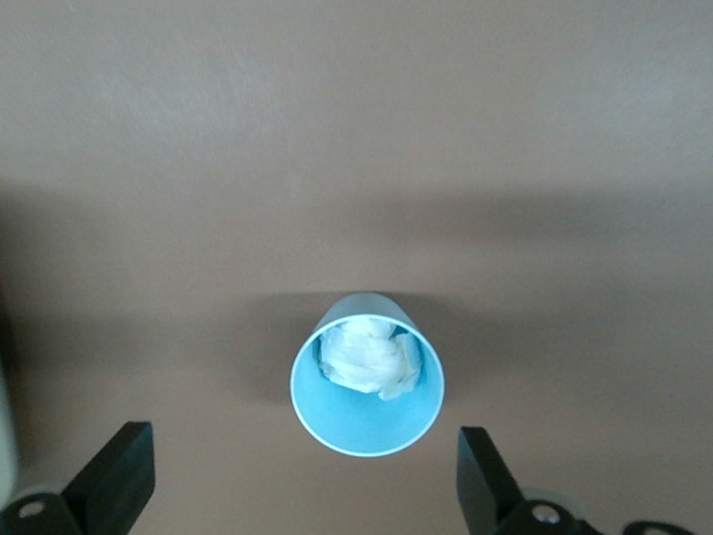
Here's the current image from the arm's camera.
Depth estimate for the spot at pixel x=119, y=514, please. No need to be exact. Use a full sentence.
The camera sees the spot at pixel x=119, y=514 at a depth of 5 inches.
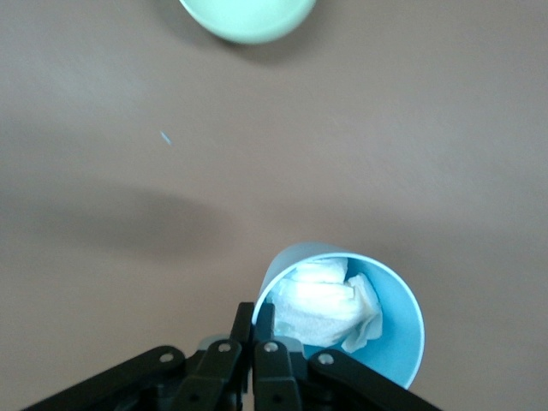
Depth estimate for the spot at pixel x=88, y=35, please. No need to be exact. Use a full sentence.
The camera sees the spot at pixel x=88, y=35 at a depth of 13 inches.
